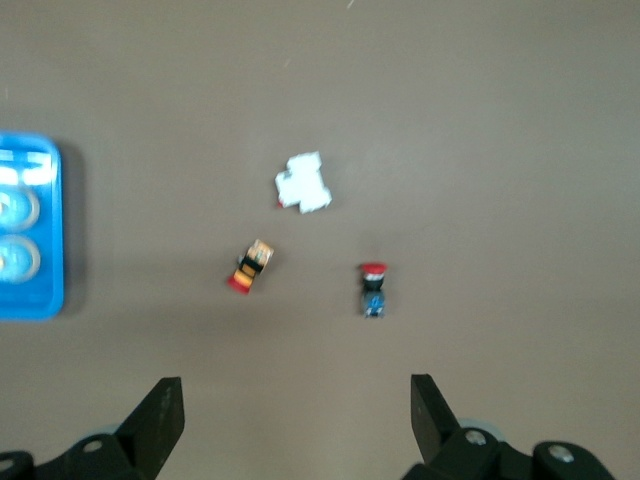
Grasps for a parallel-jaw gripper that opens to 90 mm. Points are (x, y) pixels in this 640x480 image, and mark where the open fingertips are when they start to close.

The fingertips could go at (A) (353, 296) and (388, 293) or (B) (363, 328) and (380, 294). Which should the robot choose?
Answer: A

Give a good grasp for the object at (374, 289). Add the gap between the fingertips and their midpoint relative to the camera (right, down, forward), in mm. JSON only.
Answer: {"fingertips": [[355, 287], [387, 288]], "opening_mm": 49, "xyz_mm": [76, 72, 600]}

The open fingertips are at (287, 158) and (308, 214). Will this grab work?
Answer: Yes

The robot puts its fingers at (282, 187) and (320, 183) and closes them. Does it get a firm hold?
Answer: No

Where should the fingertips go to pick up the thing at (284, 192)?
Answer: [[272, 188], [330, 182]]

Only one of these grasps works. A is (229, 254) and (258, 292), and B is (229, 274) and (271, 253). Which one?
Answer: A

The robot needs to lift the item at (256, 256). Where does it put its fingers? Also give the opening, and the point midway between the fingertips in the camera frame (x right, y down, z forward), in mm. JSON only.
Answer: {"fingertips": [[233, 253], [267, 274]], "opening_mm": 61, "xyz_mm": [-109, 34, 588]}

